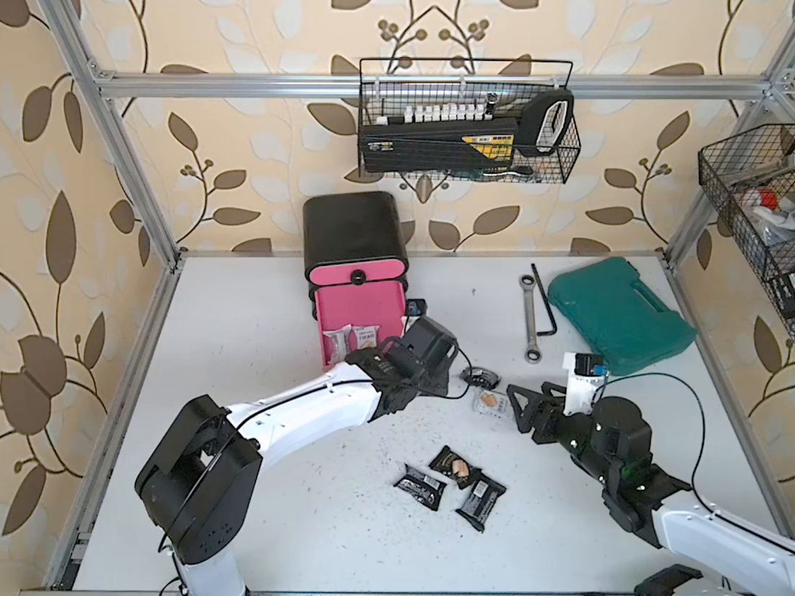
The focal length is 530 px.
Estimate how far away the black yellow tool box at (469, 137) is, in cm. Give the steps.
Opposite edges: (465, 103), (473, 171)
Real span ≈ 10.8 cm
Apparent span = √((473 - 465)² + (171 - 103)²) = 68 px
Distance from the camera = focal length · real span / apparent span = 530 · 10.8 / 68 = 84.2 cm
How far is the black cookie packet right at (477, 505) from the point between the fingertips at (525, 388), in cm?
20.5
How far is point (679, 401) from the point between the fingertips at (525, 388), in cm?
22.3
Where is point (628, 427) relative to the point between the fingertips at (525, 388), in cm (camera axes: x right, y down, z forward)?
7.0, 1.5, -21.4
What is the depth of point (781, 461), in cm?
94.9
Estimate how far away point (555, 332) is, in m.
1.094
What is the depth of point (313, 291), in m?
1.025
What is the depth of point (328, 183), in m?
1.115
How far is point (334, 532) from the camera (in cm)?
84.7
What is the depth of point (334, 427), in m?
0.578
